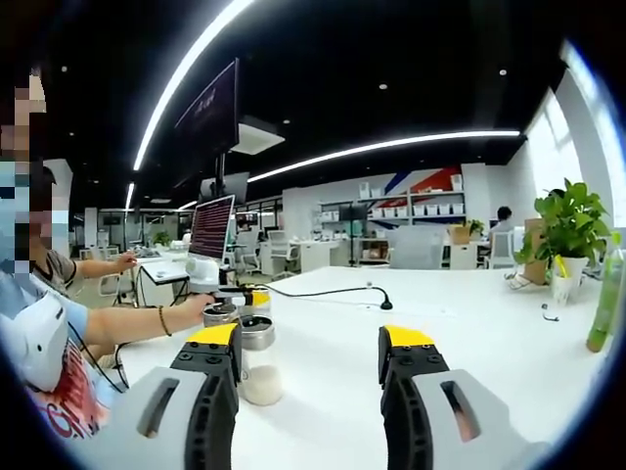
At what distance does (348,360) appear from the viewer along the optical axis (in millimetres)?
308

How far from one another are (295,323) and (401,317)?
27.0 centimetres

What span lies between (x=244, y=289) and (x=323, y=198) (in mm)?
5389

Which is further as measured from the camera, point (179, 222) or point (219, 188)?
point (179, 222)

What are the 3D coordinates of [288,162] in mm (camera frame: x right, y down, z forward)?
(-520, -1639, 4483)

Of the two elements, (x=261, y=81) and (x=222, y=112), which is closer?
(x=222, y=112)

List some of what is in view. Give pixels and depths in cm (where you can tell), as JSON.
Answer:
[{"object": "seated person", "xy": [127, 326]}, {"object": "monitor", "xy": [210, 227], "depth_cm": 73.3}]

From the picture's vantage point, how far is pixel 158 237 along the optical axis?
2.50 m

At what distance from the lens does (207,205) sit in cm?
79.6

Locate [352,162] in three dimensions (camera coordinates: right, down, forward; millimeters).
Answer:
(1086, -1877, 5079)

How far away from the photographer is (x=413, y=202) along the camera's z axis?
184.62 inches

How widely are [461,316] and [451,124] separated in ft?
12.90

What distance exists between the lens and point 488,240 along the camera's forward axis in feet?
7.00

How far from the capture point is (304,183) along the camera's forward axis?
5890 millimetres

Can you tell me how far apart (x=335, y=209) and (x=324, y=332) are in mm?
5294

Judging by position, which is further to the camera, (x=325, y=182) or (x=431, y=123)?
(x=325, y=182)

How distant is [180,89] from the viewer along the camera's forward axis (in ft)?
5.33

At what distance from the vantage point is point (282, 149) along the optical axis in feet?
12.90
